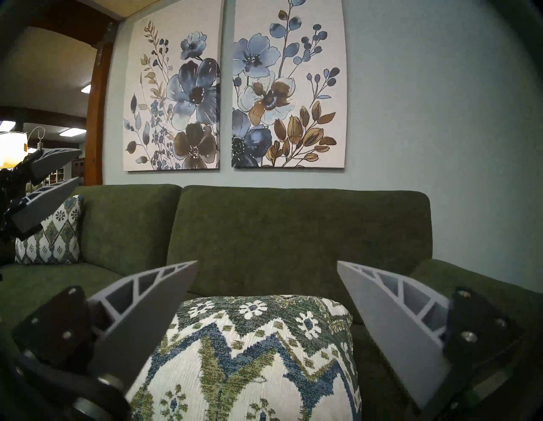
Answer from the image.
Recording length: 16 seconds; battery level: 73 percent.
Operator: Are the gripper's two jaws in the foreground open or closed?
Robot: The gripper's jaws are open, with a wide gap between them.
Operator: I'm checking: the cushion at (249,353) further than 100 mm from the camera? True or false?
Robot: true
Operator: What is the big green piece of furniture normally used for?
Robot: It is a sofa, normally used for sitting or lounging on.
Operator: Which is the more faraway one, the spot at (149,144) or the spot at (75,193)?
Robot: spot at (149,144)
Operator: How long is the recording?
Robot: 16 seconds
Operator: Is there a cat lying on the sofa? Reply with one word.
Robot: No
